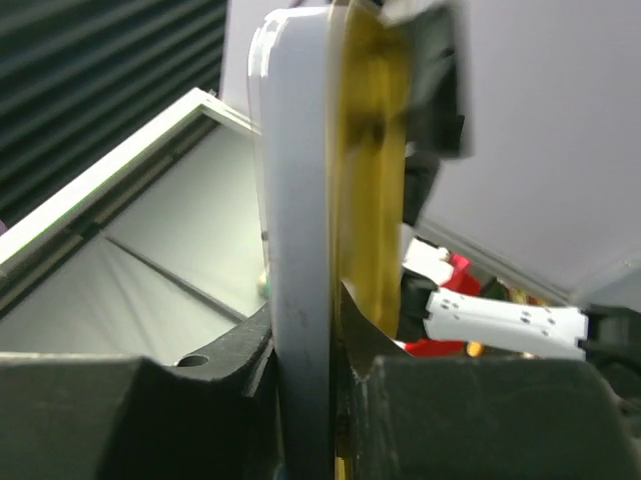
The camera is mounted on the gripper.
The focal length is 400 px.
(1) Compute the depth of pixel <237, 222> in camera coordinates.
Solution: Looks like 264 cm.
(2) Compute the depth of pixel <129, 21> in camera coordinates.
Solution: Looks like 239 cm.
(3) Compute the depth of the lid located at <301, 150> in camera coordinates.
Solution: Looks like 7 cm.
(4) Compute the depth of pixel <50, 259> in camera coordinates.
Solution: Looks like 234 cm.
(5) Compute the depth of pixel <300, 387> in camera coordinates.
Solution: Looks like 9 cm.
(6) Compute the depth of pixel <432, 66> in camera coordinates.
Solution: Looks like 24 cm.
